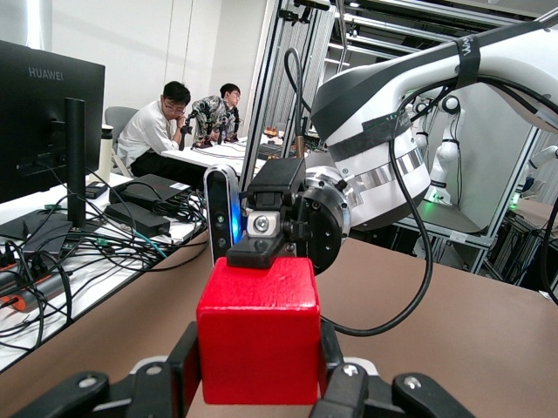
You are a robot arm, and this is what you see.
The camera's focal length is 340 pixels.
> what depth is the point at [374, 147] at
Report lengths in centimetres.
33.8 centimetres
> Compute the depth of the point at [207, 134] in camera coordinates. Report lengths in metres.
2.777 metres
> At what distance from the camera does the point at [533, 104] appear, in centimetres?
34.5 centimetres
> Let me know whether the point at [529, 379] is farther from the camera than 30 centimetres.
Yes
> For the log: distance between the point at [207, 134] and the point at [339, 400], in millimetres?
2842 millimetres
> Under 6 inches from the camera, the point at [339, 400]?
Yes
